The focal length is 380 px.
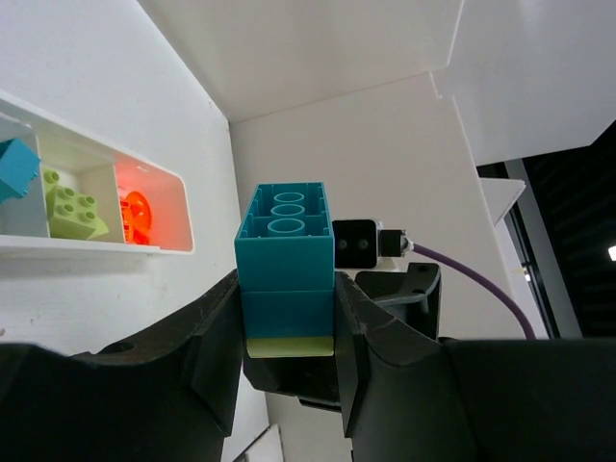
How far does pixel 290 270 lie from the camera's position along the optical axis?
127mm

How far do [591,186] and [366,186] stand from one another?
2934 millimetres

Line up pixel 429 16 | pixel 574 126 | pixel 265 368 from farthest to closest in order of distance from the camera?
pixel 574 126 > pixel 429 16 > pixel 265 368

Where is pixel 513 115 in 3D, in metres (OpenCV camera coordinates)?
(0.621, -0.367, 1.138)

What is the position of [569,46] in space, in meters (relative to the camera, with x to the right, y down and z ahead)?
(0.617, -0.451, 0.885)

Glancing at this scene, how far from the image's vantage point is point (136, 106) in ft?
1.642

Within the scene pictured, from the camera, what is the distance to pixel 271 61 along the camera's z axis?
0.777 meters

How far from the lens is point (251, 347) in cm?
13.8

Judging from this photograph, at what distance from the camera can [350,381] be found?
0.304 feet

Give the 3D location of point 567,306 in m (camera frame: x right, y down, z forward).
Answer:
(2.253, 0.613, 3.258)

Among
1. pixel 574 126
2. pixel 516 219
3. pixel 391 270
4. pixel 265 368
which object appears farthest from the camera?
pixel 516 219

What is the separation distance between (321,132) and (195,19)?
1.228ft

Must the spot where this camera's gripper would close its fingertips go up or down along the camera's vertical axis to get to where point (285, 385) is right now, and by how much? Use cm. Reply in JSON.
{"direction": "down", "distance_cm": 7.5}

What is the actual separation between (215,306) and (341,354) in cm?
4.0

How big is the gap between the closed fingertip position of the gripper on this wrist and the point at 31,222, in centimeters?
22.6

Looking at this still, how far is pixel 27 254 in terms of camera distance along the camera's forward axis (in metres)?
0.271

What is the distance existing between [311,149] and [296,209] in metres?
0.786

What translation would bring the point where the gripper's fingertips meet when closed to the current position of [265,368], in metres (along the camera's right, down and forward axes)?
(-0.020, 0.059, 0.065)

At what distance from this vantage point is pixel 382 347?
0.073 meters

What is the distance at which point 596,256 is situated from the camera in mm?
3025

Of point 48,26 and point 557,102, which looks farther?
point 557,102

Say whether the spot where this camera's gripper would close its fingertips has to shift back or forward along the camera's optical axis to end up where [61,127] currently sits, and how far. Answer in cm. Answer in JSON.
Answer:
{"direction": "forward", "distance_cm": 12.3}

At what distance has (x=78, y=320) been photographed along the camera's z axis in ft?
1.076

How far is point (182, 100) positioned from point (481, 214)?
64.8 centimetres

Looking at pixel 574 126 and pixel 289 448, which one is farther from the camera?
pixel 574 126

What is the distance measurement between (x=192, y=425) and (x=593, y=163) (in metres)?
3.593

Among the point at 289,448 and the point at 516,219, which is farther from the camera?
the point at 516,219
